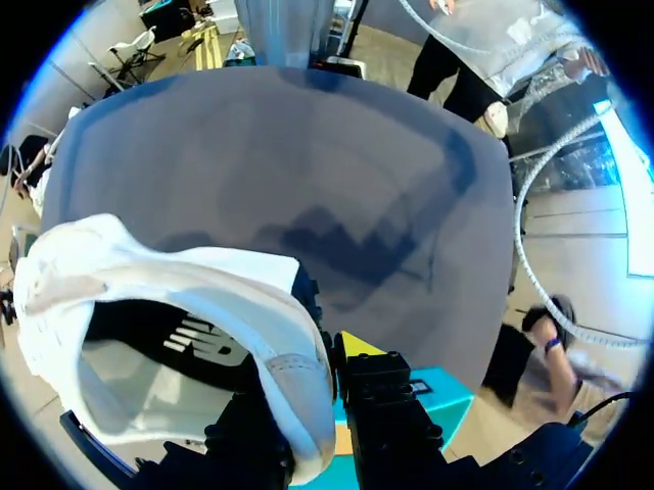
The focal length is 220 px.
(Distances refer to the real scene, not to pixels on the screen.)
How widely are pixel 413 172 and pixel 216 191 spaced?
0.386 meters

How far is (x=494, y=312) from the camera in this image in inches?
17.10

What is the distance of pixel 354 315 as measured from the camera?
380mm

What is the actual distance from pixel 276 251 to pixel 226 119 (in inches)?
11.47

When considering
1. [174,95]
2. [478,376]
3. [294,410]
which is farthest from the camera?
[478,376]

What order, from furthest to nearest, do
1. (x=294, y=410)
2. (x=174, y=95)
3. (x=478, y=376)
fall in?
1. (x=478, y=376)
2. (x=174, y=95)
3. (x=294, y=410)

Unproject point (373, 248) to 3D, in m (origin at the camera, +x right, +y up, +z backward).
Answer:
(0.088, 0.003, -0.385)

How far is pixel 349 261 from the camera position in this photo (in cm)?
37.9

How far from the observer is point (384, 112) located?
1.285ft

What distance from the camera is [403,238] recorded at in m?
0.393

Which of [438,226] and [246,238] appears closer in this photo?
[246,238]

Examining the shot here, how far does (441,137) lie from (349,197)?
29.5 cm

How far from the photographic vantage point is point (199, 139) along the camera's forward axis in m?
0.340

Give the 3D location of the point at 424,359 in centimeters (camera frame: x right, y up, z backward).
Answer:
(22.2, -24.5, -40.2)

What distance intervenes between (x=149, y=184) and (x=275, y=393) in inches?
18.67

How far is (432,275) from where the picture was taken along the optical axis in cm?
40.3

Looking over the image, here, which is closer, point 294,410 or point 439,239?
point 294,410

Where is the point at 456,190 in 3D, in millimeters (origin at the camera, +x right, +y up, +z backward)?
(299, 136, -414)

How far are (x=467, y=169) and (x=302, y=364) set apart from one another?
1.823 feet

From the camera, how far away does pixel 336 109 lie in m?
0.377

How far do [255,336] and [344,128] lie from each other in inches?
16.42

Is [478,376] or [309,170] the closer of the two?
[309,170]

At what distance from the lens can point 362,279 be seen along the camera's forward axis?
382mm
